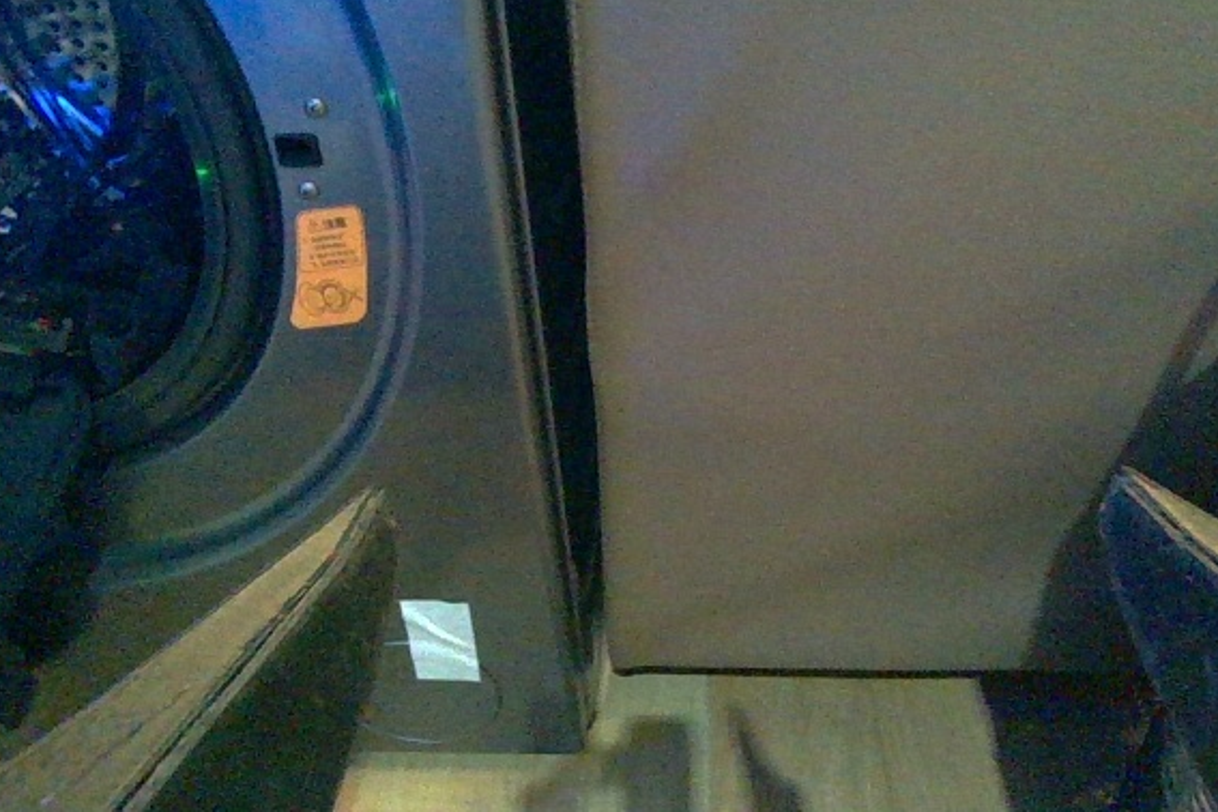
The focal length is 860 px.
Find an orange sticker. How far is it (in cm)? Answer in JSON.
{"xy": [331, 243], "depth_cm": 39.7}
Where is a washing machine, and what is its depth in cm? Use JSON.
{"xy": [241, 22], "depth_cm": 34.3}
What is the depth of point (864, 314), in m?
0.418
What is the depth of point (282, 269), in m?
0.409
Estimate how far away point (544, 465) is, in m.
0.474
